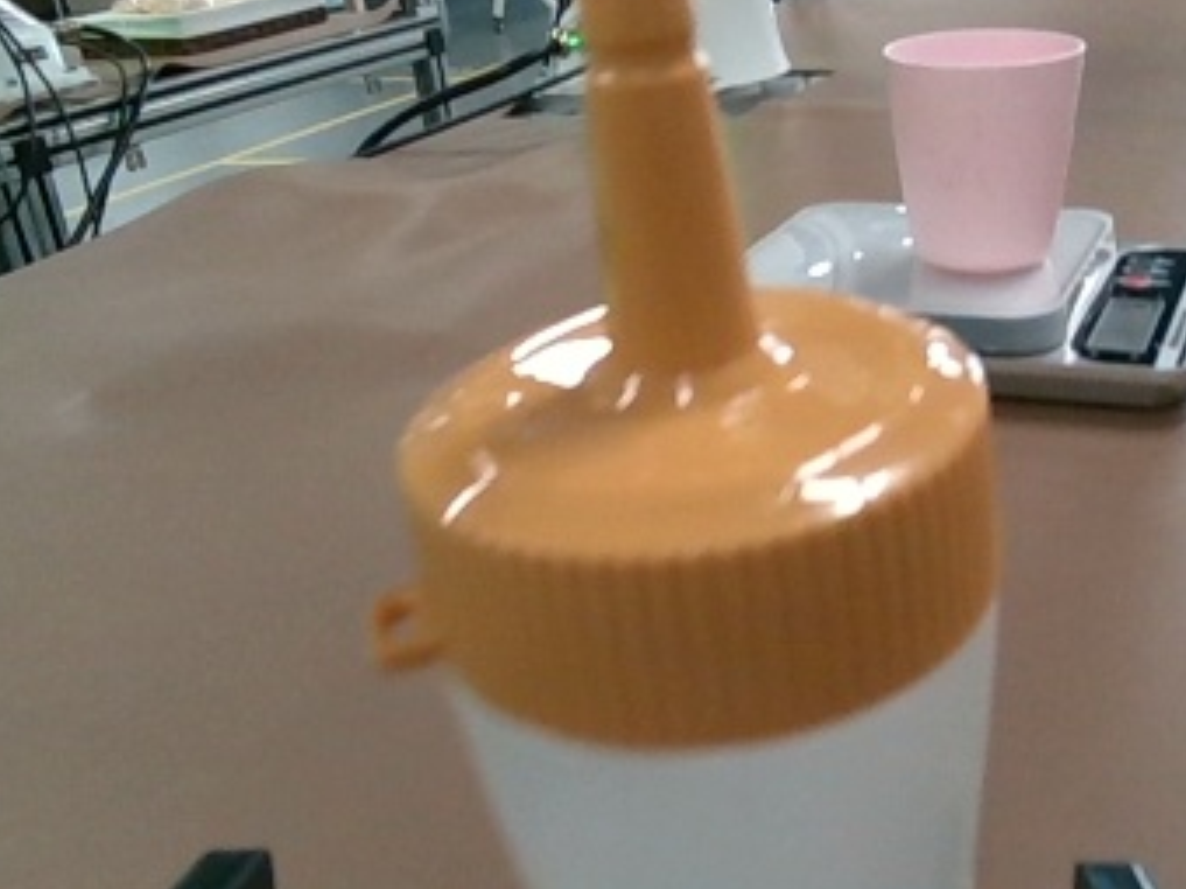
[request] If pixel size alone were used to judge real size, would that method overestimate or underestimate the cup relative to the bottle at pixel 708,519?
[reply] underestimate
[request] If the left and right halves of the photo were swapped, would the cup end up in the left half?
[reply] yes
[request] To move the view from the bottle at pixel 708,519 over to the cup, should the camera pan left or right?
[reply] right
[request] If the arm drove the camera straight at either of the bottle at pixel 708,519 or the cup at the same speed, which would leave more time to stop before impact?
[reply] the cup
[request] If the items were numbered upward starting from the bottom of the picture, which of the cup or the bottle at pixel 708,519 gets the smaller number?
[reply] the bottle
